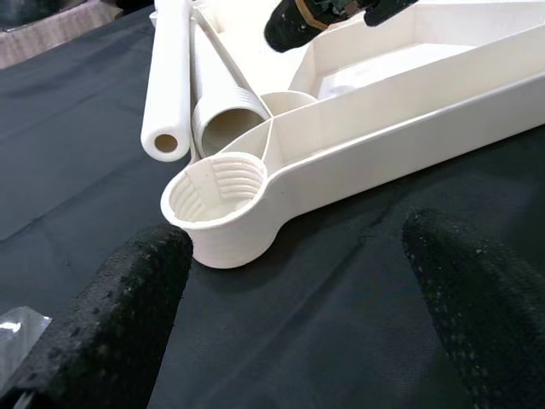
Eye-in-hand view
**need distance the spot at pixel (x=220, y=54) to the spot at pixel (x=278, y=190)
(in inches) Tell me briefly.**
Approximately 8.0in.

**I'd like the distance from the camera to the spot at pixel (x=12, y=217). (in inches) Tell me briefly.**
Roughly 9.9in from the viewpoint.

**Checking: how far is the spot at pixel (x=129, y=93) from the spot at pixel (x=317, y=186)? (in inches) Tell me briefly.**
It's about 11.6in.

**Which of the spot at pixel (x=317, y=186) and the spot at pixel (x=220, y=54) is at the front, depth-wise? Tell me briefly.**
Looks like the spot at pixel (x=317, y=186).

